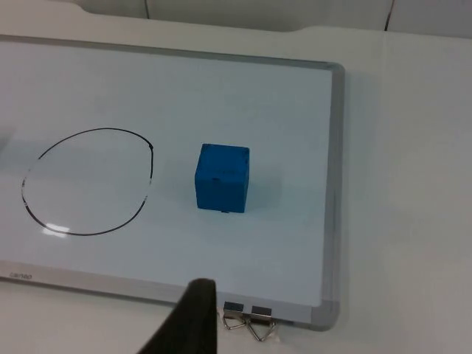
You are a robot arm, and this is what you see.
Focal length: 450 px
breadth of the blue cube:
5.1 cm
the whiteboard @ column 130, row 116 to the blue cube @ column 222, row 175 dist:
20.0 cm
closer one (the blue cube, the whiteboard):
the blue cube
